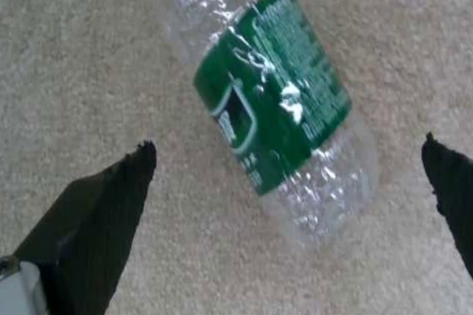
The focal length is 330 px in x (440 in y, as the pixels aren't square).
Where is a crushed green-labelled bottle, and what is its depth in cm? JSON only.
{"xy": [264, 108], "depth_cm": 14.8}
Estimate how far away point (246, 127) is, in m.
0.153
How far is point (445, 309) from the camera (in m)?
0.232
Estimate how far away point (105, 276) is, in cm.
8.8
